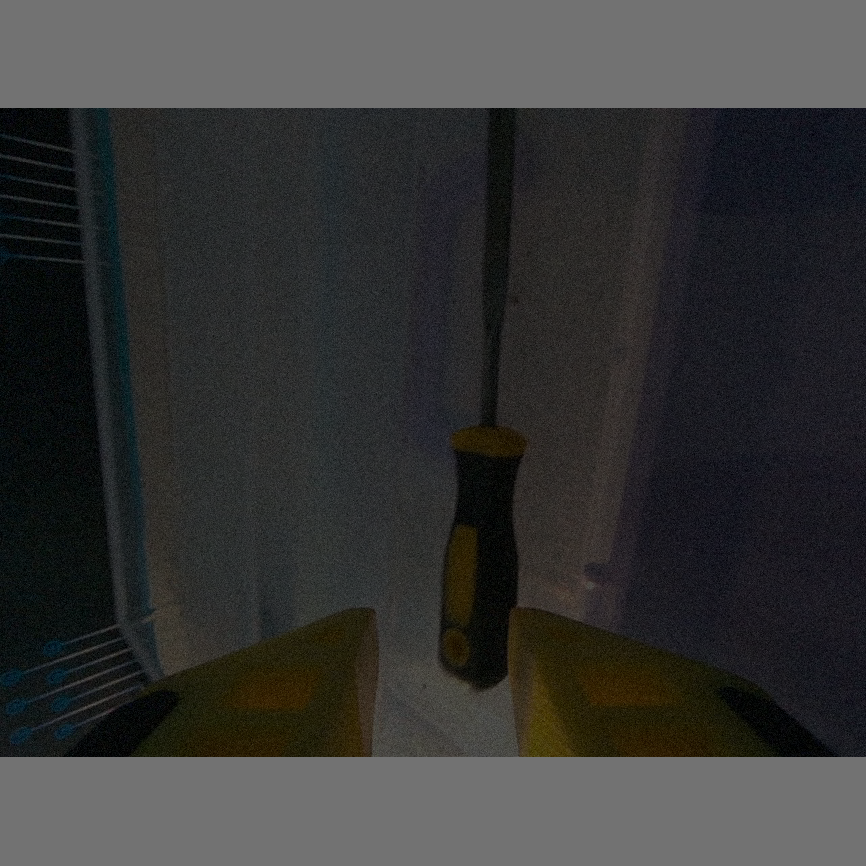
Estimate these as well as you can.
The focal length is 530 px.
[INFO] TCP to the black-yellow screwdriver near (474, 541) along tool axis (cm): 2.6
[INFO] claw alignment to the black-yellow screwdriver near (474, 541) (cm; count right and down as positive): 0.7, 0.0
